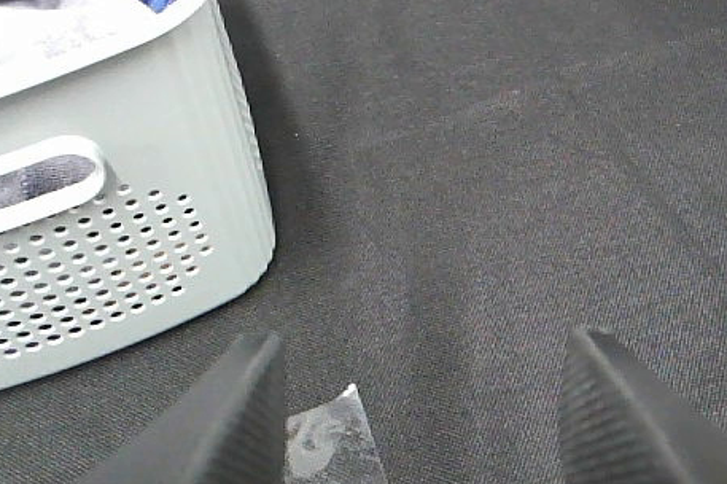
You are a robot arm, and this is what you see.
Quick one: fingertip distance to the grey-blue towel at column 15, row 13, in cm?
About 43.7 centimetres.
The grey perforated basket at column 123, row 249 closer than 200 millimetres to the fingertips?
no
